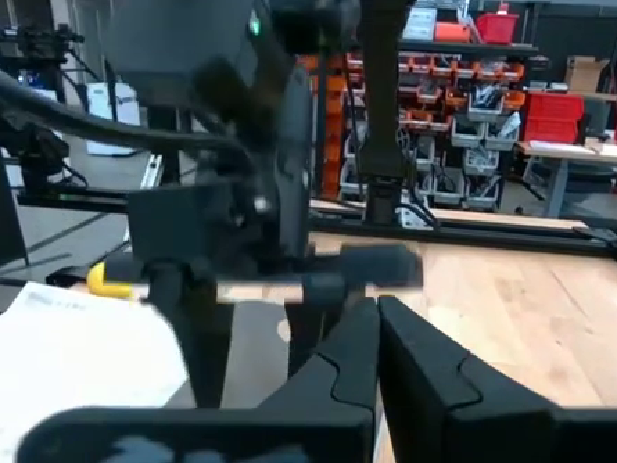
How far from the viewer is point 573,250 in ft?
2.240

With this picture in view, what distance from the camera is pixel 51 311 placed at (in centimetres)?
45.6

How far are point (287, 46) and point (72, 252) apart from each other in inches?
104.39

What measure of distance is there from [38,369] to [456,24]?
2.212 meters

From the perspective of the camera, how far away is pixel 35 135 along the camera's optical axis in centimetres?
74.3

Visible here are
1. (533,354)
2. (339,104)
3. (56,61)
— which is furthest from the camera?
(56,61)

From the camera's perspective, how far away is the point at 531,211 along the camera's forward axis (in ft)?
10.358

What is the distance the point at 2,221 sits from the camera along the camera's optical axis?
229.8 cm

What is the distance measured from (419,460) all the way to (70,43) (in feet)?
14.837

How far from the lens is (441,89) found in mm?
2126

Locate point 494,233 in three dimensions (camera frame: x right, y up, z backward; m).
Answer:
(0.304, -0.003, -0.714)

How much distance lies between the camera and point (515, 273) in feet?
1.999

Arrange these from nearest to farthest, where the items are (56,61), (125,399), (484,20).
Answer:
(125,399) < (484,20) < (56,61)

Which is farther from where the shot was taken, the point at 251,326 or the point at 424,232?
the point at 424,232

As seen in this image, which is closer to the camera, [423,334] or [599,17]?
[423,334]

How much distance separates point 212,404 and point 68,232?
289.9 centimetres

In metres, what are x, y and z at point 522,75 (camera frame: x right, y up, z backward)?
(0.991, 0.724, -2.023)

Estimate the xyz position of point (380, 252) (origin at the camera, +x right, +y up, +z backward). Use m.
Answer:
(0.035, -0.010, -0.212)

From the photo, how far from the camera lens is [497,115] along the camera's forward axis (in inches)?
80.97

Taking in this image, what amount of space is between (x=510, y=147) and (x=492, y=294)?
5.803 ft

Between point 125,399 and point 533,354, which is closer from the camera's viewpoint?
point 125,399

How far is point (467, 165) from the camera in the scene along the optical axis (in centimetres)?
213.8

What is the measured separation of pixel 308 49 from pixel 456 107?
204.5 centimetres
